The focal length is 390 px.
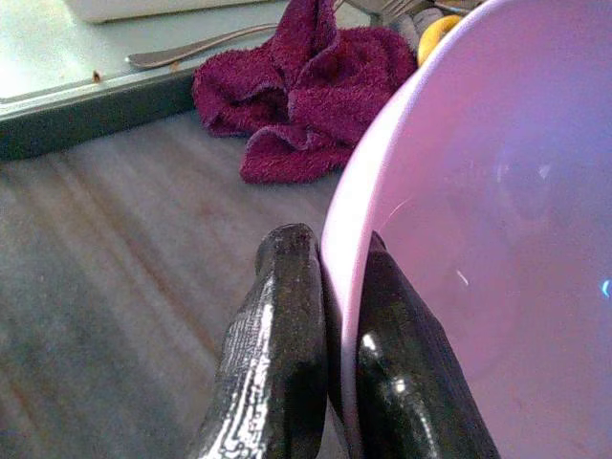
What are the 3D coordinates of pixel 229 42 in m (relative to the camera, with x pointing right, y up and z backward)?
(-0.049, 0.118, -0.250)

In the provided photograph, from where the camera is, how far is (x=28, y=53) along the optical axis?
0.753 ft

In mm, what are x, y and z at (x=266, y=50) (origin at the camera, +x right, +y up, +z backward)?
(-22, 101, -223)

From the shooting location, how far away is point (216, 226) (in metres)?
0.18

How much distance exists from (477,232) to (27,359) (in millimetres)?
164

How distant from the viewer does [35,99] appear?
0.654 ft

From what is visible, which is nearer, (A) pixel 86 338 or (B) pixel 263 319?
(B) pixel 263 319

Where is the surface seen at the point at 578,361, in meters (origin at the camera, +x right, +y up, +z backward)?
(0.096, -0.049, -0.134)

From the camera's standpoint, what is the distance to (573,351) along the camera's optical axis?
0.442 feet

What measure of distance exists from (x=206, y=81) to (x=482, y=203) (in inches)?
6.31

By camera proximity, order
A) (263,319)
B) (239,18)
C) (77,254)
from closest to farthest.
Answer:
(263,319) → (77,254) → (239,18)

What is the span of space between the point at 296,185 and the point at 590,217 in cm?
12.3

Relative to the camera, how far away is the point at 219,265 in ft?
0.53

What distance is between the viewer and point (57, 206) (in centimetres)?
18.3

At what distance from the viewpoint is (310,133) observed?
0.19m

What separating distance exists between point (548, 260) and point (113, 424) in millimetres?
159

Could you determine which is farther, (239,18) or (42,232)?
(239,18)

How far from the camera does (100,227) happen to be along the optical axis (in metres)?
0.17

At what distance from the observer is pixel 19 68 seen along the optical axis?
0.22m

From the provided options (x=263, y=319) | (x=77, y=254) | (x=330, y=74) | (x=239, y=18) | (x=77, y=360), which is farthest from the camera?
(x=239, y=18)

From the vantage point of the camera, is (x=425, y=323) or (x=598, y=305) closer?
(x=425, y=323)

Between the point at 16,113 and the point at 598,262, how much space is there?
266 millimetres

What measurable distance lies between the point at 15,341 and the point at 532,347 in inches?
7.25
